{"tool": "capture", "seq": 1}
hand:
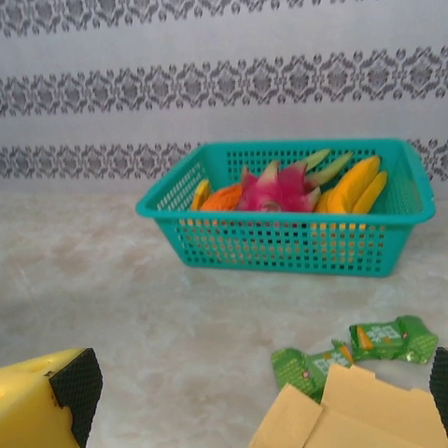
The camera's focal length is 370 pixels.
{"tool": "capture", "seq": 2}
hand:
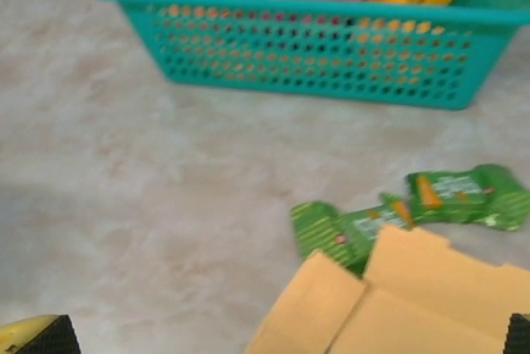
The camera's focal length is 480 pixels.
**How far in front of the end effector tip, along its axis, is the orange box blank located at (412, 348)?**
To be level with the orange box blank located at (412, 348), the gripper must still advance 10.6 centimetres.

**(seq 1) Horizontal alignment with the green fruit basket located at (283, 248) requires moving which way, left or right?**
The green fruit basket located at (283, 248) lies to the gripper's right.

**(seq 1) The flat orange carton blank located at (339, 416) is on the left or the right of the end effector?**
Horizontally, the flat orange carton blank located at (339, 416) is offset from the gripper to the right.

